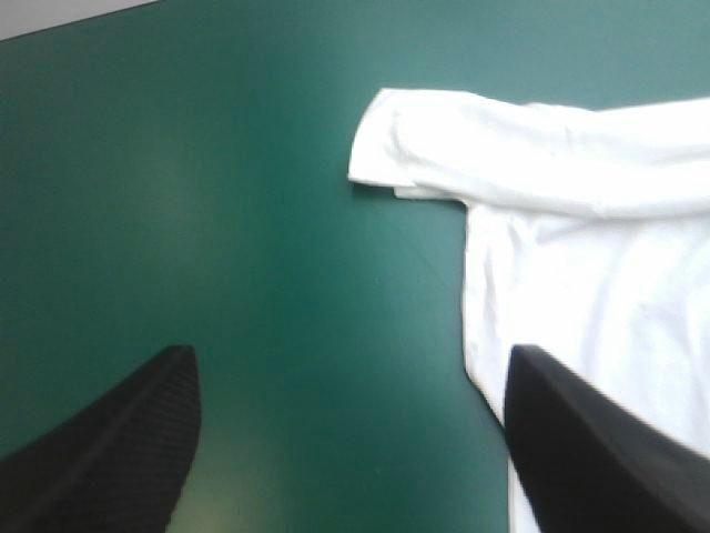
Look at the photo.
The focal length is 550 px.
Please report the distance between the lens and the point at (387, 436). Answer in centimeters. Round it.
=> 36
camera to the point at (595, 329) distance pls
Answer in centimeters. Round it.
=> 36
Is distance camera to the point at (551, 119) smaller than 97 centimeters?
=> yes
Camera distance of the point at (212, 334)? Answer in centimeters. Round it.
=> 40
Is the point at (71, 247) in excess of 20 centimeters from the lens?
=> yes
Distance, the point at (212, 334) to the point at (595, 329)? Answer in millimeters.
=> 264
